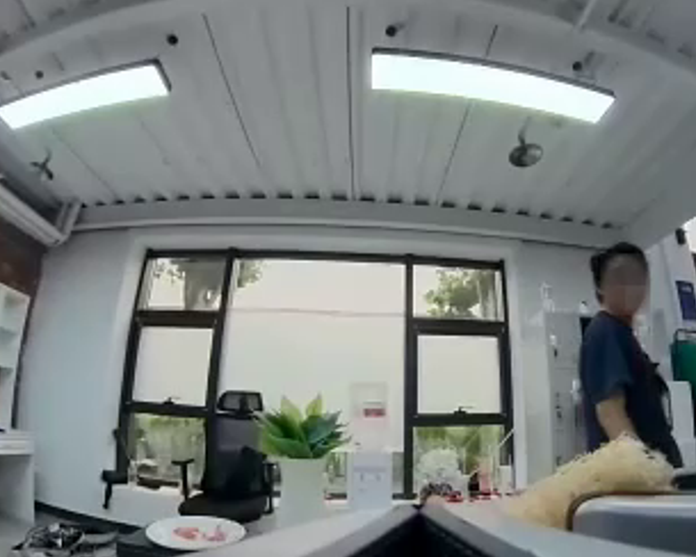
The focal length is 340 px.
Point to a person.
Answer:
(624, 370)

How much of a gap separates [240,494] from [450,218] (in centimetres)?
277.5

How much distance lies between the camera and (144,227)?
10.827 feet

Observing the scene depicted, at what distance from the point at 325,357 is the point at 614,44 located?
9.628ft

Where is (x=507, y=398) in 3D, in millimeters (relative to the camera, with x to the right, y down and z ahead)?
(1396, 1045, 2679)

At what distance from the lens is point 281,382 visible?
9.609ft

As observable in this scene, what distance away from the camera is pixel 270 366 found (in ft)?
9.792

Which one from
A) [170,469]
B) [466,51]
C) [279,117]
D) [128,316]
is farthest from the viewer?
[128,316]

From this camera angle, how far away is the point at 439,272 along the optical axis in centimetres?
322.6

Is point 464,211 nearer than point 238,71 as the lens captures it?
No

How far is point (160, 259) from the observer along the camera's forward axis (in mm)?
3459

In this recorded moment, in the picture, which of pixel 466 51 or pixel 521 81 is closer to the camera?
pixel 521 81

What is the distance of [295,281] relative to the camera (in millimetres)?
3283

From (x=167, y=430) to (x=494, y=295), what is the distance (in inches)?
129.44

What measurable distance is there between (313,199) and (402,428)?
6.982 feet

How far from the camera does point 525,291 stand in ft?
9.348

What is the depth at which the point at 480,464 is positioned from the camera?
241.7 cm

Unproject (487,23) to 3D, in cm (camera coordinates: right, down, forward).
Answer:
(63.3, -131.9, 149.2)
